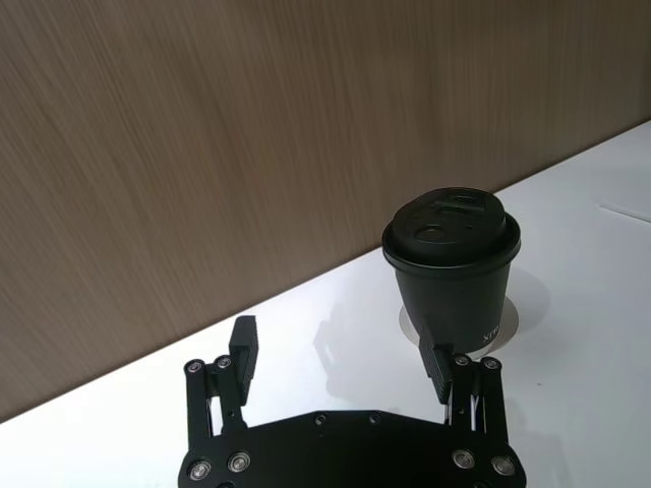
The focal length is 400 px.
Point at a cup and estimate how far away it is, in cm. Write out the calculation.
Pixel: (451, 243)
Edge pixels: (383, 249), (507, 281)
Apparent span = sqrt((507 - 383)^2 + (281 - 249)^2) = 128 px
Physical span ≈ 8.4 cm
Depth = focal length * physical span / apparent span = 400 * 8.4 / 128 = 26.2 cm
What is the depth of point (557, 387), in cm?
27.1
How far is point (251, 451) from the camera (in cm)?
10.4
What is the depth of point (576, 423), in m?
0.25
